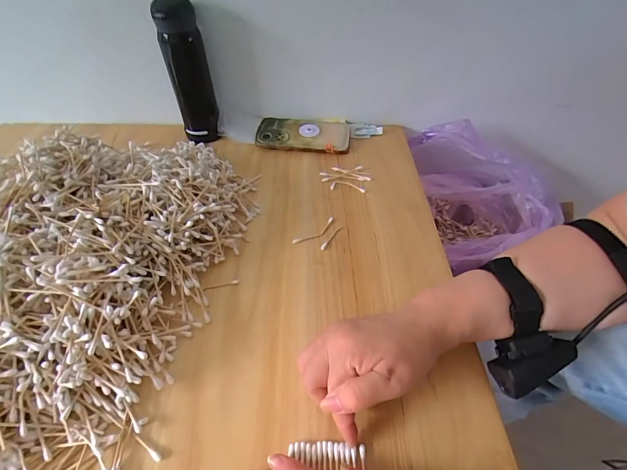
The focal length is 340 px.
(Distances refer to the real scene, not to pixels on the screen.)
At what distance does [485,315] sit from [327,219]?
24.6 cm

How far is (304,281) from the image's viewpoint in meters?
0.409

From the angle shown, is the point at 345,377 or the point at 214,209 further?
the point at 214,209

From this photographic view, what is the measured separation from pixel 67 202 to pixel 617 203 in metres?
0.572

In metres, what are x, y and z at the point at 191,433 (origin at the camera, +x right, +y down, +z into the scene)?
(-0.104, 0.170, 0.295)

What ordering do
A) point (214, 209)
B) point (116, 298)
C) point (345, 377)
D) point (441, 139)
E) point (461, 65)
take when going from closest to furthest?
point (345, 377), point (116, 298), point (214, 209), point (461, 65), point (441, 139)

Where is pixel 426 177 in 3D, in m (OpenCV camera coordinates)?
(0.217, -0.110, 0.664)

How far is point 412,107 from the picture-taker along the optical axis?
0.667 meters

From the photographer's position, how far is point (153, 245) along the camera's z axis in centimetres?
38.5

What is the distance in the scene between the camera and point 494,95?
641mm

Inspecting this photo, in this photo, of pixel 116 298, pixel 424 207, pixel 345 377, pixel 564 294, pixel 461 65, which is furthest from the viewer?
pixel 461 65

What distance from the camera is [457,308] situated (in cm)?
28.9

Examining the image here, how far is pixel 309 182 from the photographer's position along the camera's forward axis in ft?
1.800

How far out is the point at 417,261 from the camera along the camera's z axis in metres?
0.433

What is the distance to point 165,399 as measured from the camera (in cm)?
31.5

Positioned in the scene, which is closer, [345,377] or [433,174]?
[345,377]

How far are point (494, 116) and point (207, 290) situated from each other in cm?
62.8

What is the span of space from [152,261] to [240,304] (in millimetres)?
111

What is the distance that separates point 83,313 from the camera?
0.315 metres

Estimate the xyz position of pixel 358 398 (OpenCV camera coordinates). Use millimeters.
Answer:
(32, 117, 248)

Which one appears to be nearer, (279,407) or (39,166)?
(279,407)

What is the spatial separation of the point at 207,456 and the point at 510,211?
71.4cm

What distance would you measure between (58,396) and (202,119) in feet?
1.585
